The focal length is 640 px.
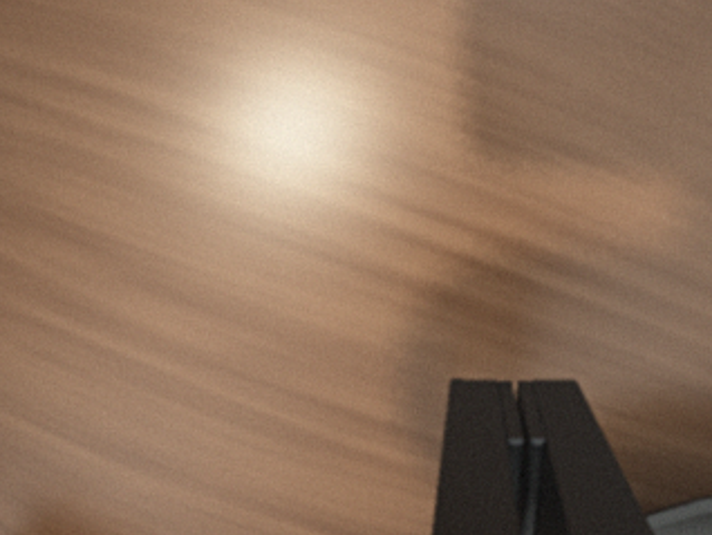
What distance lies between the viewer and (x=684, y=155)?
0.321 feet

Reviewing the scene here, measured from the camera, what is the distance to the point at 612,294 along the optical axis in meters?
0.10

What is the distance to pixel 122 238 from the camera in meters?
0.11

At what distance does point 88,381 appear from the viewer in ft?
0.40

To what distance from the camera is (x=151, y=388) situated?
121 millimetres

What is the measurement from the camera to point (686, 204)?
100mm

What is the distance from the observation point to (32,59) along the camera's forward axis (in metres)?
0.11

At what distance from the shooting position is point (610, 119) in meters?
0.10

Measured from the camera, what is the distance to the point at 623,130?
9.8 centimetres
